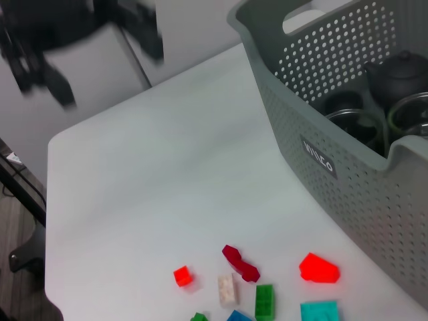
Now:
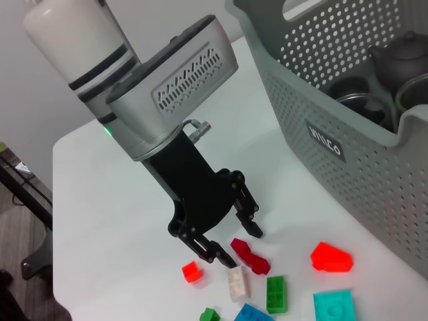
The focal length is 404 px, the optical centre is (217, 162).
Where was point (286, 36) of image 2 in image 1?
[285, 49]
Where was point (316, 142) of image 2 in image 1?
[310, 157]
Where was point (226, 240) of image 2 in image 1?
[218, 247]
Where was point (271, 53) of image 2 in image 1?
[270, 67]
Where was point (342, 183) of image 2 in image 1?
[333, 198]
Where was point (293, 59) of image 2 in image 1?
[291, 72]
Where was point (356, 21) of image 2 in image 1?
[354, 37]
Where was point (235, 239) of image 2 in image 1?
[226, 246]
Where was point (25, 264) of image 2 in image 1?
[13, 256]
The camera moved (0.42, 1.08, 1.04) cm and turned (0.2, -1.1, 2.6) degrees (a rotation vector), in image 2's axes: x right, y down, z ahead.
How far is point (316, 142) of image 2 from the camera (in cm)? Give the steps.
Match in image 1: (310, 157)
Lens distortion: small
Corrected for the turn = (310, 157) rotated by (-0.2, 1.1, -2.6) degrees = (318, 154)
Disparity in y = 154 - 142 = 12 px
Pixels from centre = 154 - 162 = -8 px
Depth = (focal length * move down - pixels from centre * move ahead) / disparity = (404 * 1.08 - (-8) * 1.04) / 12 = (436.32 - (-8.32)) / 12 = 444.64 / 12 = 37.1 cm
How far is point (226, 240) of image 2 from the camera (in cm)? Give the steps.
Match in image 1: (218, 247)
Lens distortion: small
Corrected for the turn = (218, 247) rotated by (-0.2, 1.1, -2.6) degrees = (230, 248)
Disparity in y = 248 - 240 = 8 px, too small to triangulate
Depth: about 44.2 cm
